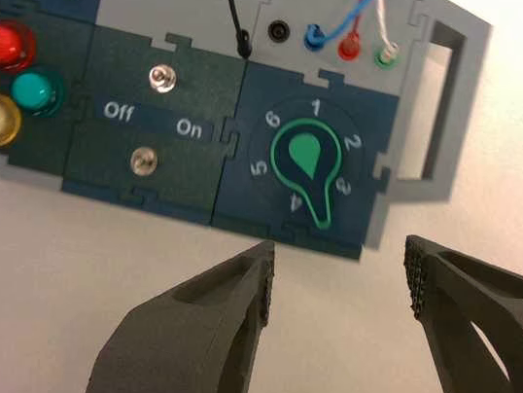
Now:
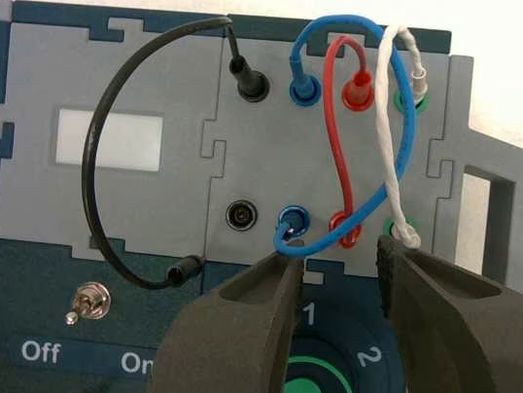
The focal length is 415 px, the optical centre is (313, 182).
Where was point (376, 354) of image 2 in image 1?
[357, 141]
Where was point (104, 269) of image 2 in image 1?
[173, 58]
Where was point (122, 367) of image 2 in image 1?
[176, 129]
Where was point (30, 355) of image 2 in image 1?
[110, 113]
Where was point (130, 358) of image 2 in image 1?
[183, 123]
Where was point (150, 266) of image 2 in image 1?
[208, 59]
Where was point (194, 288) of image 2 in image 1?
[238, 78]
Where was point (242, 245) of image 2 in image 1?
[276, 52]
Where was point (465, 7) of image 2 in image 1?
out of view
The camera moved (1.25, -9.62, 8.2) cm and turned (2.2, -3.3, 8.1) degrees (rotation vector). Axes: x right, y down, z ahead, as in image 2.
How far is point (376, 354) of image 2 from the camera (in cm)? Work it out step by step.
Same point in image 1: (357, 141)
Lens distortion: small
Corrected for the turn = (357, 141) rotated by (-2.2, 3.3, -8.1) degrees = (376, 149)
Shift in y = 149 - 354 = -205 px
Pixels from centre = 149 - 182 = -33 px
Depth = (focal length * move down - pixels from centre * move ahead) / shift = (415 * (-9.62) - (-33) * 8.2) / (-205) = (-3992.3 - (-270.6)) / (-205) = -3721.7 / (-205) = 18.2 cm
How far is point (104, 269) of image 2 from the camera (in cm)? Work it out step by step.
Same point in image 1: (173, 58)
Lens distortion: small
Corrected for the turn = (173, 58) rotated by (-2.2, 3.3, -8.1) degrees = (186, 96)
Shift in y = 96 - 269 = -173 px
Pixels from centre = 96 - 182 = -86 px
Depth = (focal length * move down - pixels from centre * move ahead) / shift = (415 * (-9.62) - (-86) * 8.2) / (-173) = (-3992.3 - (-705.2)) / (-173) = -3287.1 / (-173) = 19.0 cm
